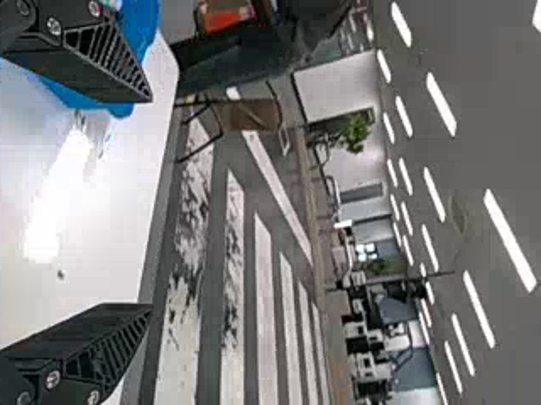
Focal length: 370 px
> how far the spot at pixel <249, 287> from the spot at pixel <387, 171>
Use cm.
639.3 centimeters
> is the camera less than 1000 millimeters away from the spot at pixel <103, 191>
Yes
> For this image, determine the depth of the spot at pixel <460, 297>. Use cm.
560.3 centimeters
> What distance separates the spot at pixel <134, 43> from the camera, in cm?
58.9 centimeters
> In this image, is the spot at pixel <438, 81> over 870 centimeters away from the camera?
No
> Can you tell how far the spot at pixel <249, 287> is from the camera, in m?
3.233 meters
